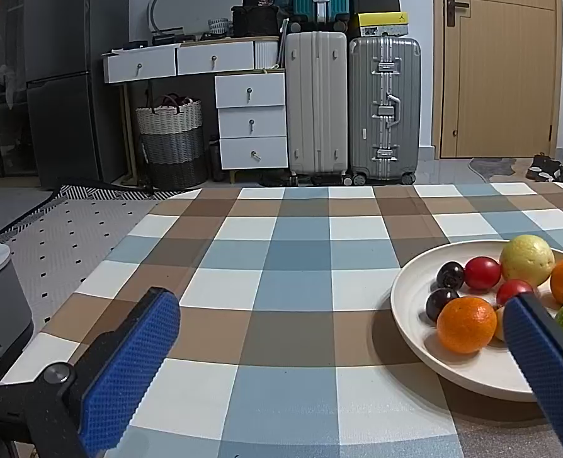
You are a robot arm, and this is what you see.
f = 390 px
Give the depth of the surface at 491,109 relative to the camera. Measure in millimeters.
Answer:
It's about 2128 millimeters away.
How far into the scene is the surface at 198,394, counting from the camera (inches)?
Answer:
8.9 inches.
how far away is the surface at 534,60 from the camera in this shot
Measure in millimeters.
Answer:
Looks like 1954 millimeters.
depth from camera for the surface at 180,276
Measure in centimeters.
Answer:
35.7 centimeters or so.
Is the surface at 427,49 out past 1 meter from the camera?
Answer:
Yep.
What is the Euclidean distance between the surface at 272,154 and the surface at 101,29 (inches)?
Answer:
Around 47.4 inches, point to point.
